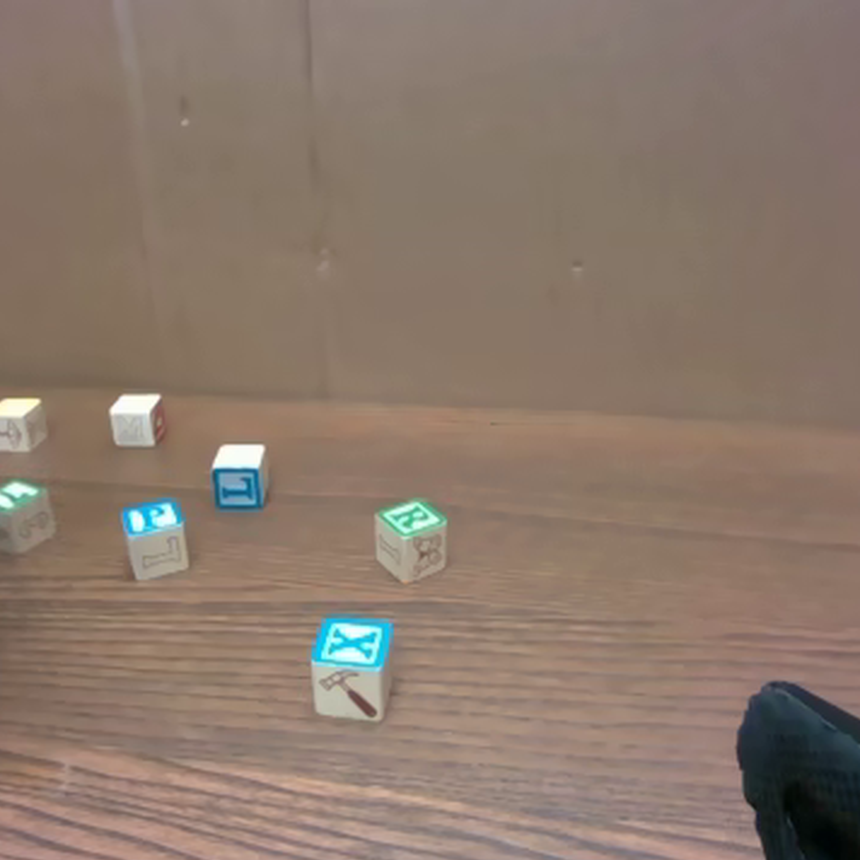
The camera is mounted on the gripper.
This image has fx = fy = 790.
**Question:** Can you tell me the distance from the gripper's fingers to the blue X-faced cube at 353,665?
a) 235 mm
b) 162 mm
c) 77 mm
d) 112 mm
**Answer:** a)

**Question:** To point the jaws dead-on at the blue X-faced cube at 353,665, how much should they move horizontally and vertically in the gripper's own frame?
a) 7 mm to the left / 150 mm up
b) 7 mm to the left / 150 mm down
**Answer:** b)

